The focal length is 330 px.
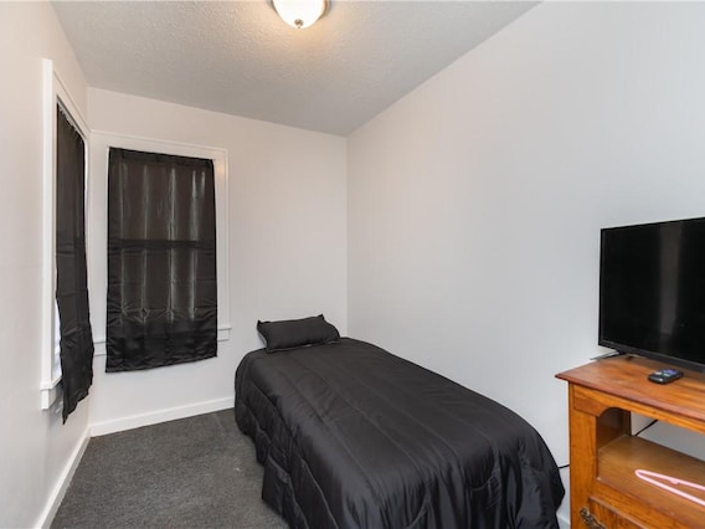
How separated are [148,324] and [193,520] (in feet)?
4.88

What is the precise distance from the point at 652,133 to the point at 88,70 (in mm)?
3252

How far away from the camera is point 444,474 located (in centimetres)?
131

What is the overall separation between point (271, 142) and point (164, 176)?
40.1 inches

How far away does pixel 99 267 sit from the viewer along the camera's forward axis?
2.45 meters

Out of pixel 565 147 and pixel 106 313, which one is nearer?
pixel 565 147

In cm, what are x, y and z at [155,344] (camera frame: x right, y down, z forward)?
(-160, 65, 260)

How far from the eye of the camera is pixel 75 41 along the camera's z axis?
75.7 inches

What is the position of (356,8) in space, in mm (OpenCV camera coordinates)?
(19, -1338, 1706)

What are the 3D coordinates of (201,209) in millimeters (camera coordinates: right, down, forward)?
(-1307, -477, 2777)

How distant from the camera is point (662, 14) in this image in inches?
51.5

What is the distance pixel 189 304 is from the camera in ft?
8.91

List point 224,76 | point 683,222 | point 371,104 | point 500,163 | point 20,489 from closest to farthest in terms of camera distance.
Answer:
point 683,222, point 20,489, point 500,163, point 224,76, point 371,104

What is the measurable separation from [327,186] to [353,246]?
688mm

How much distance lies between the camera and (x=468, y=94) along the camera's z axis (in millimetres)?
2113

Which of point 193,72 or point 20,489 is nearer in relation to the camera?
point 20,489

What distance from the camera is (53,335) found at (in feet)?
5.38

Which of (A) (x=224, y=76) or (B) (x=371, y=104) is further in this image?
(B) (x=371, y=104)

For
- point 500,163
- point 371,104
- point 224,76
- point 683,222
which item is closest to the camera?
point 683,222

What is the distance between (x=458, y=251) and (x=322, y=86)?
1.60 m

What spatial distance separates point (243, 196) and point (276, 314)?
116cm

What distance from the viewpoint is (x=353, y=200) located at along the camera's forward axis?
3.44 meters

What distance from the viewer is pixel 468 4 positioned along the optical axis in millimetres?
1709
